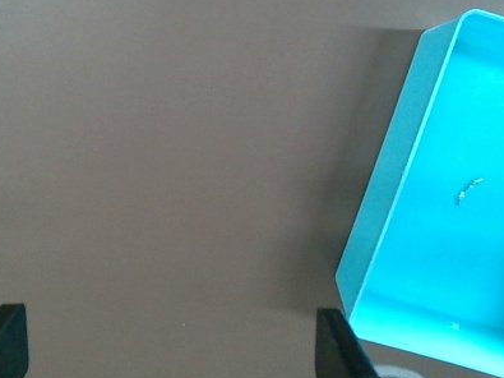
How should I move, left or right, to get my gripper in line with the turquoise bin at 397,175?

right

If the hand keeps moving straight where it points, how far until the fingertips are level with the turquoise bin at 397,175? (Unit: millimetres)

310

